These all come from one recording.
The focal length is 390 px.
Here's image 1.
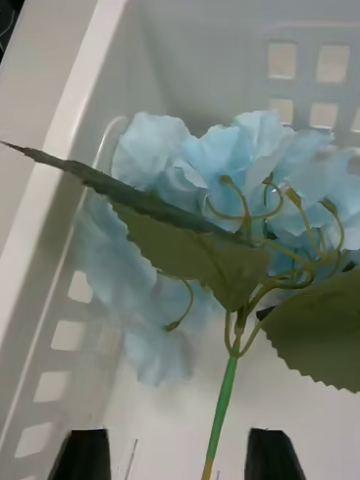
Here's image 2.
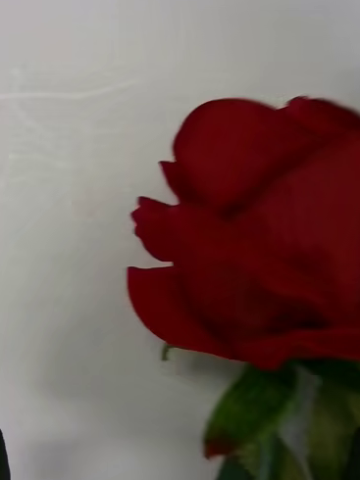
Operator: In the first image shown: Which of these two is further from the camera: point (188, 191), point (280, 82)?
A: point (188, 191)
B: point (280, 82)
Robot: B: point (280, 82)
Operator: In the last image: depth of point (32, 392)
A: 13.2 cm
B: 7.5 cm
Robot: A: 13.2 cm
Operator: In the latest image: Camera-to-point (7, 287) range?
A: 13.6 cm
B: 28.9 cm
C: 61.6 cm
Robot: A: 13.6 cm
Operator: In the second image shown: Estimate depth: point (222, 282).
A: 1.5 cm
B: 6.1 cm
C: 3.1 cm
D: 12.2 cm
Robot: D: 12.2 cm
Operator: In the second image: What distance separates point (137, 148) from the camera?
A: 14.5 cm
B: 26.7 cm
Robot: A: 14.5 cm
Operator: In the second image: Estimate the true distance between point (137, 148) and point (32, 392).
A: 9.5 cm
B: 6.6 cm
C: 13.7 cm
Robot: A: 9.5 cm
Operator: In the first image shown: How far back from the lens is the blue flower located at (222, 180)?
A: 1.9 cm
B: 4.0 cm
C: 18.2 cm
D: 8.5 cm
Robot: C: 18.2 cm
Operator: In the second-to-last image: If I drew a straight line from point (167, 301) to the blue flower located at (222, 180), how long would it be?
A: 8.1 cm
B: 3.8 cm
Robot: A: 8.1 cm
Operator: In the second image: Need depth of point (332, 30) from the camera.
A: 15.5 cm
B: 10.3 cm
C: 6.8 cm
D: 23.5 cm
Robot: A: 15.5 cm
